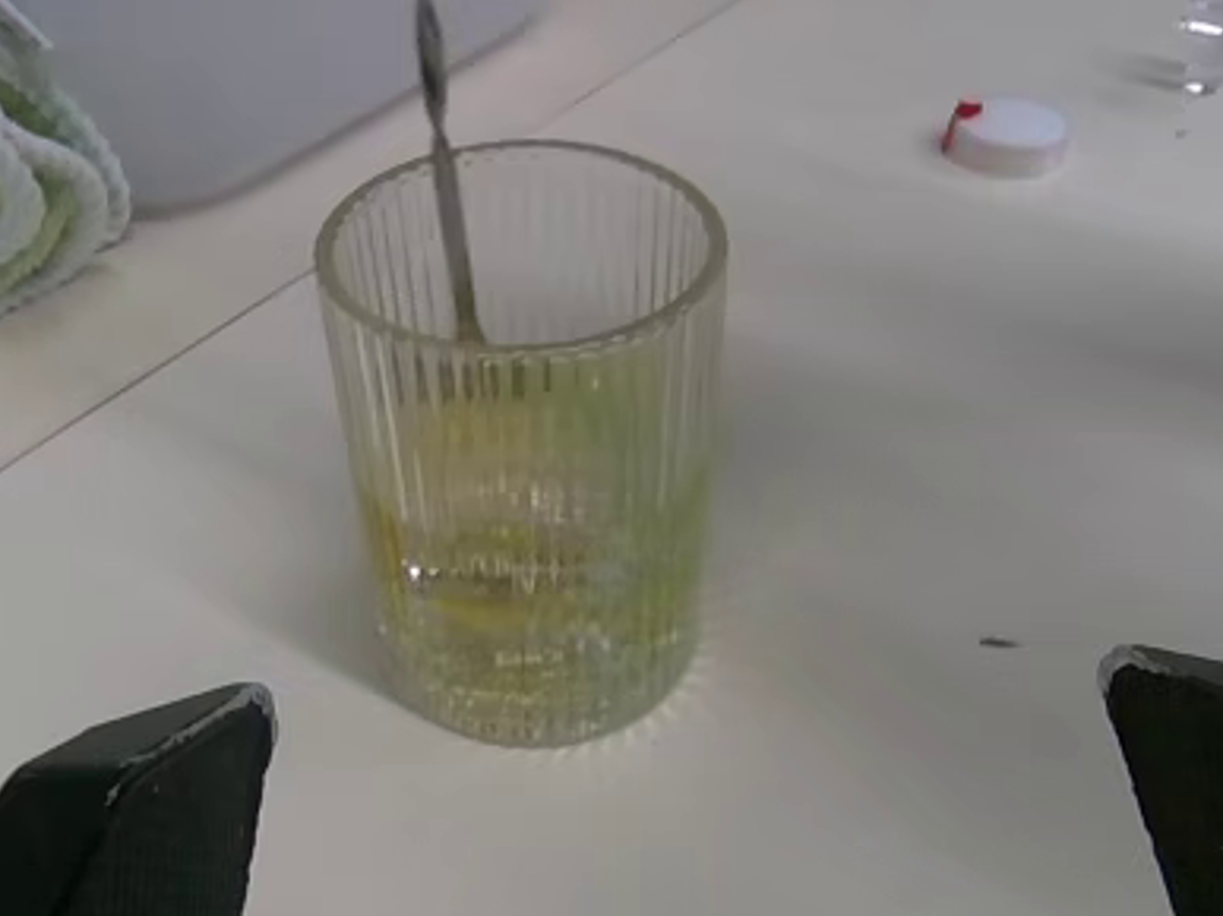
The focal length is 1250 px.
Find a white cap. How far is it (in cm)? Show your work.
Location: (1006, 137)
Opposite edges: (943, 137), (1066, 137)
Apparent span = 1066 - 943 = 123 px
Actual span ≈ 3.8 cm
Distance from the camera = focal length * actual span / apparent span = 1250 * 3.8 / 123 = 38.6 cm
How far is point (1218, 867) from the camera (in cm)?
8.6
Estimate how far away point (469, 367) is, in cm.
18.1
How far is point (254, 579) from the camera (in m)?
0.278
